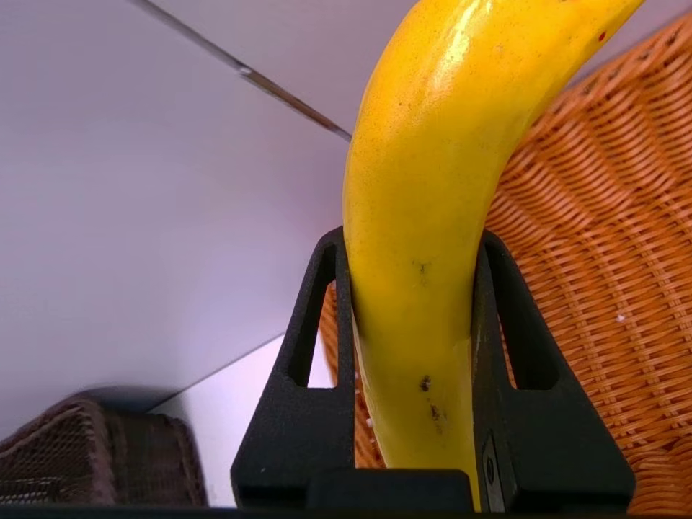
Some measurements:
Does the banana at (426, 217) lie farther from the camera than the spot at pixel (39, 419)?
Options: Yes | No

No

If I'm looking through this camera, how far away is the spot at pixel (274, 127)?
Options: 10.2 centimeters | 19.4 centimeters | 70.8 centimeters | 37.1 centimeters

19.4 centimeters

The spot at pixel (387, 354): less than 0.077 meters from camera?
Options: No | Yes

No

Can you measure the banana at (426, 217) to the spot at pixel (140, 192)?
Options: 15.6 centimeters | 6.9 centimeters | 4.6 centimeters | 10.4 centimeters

15.6 centimeters

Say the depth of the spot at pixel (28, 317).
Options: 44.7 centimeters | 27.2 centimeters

27.2 centimeters

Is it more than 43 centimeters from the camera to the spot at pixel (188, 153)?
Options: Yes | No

No

